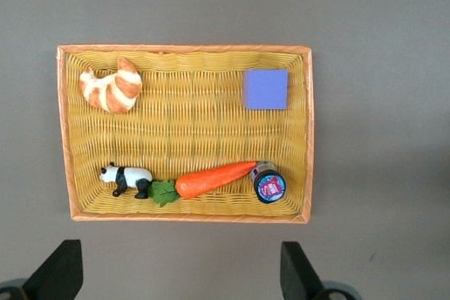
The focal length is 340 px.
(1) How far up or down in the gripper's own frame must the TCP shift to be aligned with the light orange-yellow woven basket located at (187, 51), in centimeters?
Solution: 15.7 cm up.
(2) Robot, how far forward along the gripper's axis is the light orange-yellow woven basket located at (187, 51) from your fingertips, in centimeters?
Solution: 37.8 cm.
